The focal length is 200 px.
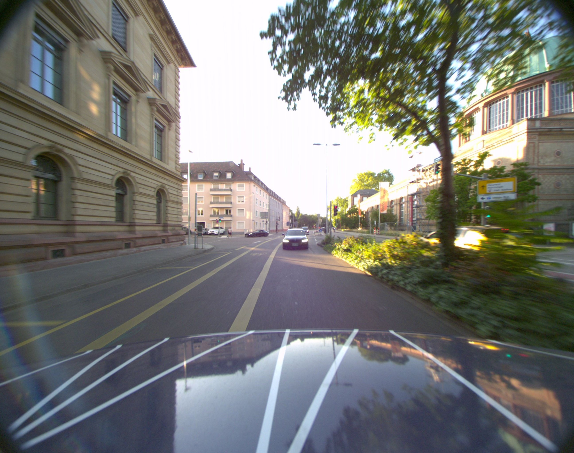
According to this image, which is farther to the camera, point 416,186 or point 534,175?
point 416,186

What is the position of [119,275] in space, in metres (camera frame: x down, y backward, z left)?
(1.72, -7.38, 6.16)

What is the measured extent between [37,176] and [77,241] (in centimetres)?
267

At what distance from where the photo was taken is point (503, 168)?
17.0 metres

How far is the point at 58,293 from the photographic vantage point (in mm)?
5342

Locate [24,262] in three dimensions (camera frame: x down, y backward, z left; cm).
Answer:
(108, -653, 856)

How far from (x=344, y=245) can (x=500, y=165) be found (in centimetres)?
2129

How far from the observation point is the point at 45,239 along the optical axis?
7.54m

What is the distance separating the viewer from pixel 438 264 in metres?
4.31

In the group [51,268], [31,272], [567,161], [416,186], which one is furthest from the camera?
[416,186]

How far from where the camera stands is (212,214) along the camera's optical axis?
1677 inches

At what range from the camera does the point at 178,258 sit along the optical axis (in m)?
11.1

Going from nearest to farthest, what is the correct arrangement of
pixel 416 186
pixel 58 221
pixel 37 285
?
pixel 37 285
pixel 58 221
pixel 416 186

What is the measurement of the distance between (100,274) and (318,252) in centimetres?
1059

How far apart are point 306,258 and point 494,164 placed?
76.5ft

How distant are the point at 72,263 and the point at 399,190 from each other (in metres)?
48.1

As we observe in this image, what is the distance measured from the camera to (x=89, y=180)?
8.98m

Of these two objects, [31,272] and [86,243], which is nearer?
[31,272]

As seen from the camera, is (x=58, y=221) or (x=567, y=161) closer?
(x=58, y=221)

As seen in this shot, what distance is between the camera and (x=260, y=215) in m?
48.6

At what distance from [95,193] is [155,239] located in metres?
4.91

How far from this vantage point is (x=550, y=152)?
17.2 metres

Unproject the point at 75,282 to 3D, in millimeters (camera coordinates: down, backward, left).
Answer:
(1684, -6319, 6676)
